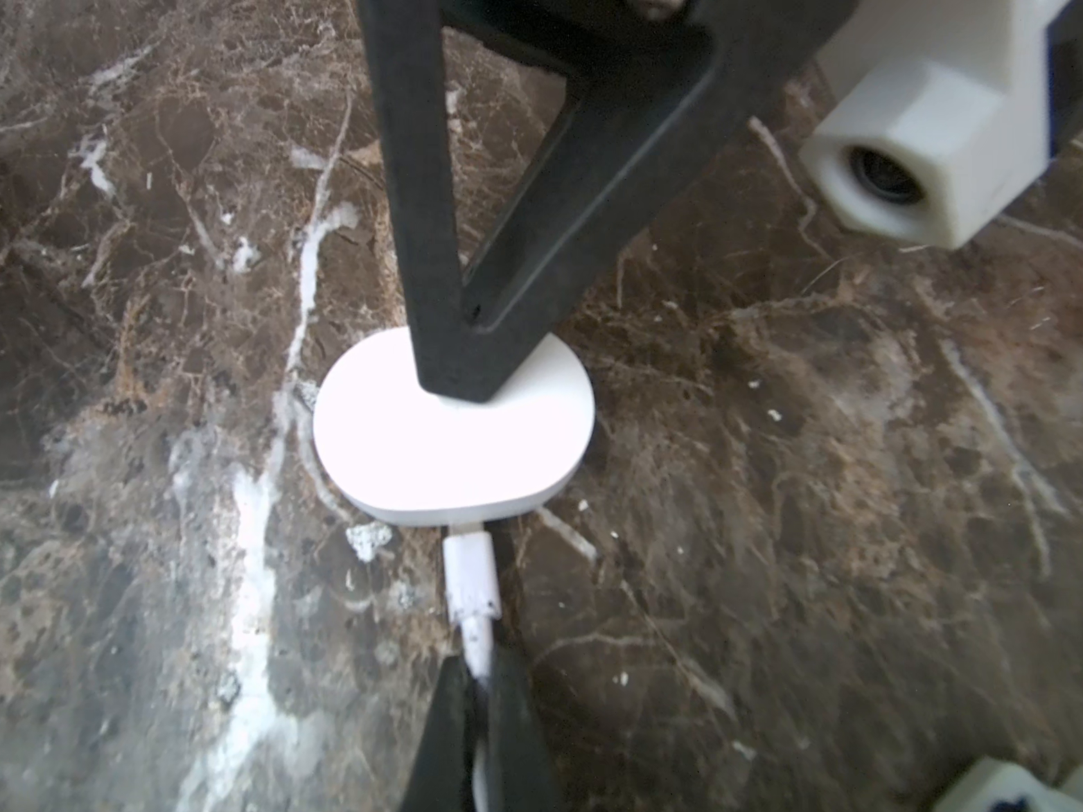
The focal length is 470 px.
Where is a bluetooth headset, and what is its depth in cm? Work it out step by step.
Position in the image: (451, 447)
Opposite edges: (313, 422), (590, 437)
Size in the image = sqrt((590 - 313)^2 + (437 - 422)^2) = 277 px
Actual size ≈ 5.8 cm
Distance from the camera = focal length * actual size / size in the image = 470 * 5.8 / 277 = 9.8 cm
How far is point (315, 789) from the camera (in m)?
0.09
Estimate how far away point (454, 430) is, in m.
0.10
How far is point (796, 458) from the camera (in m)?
0.12
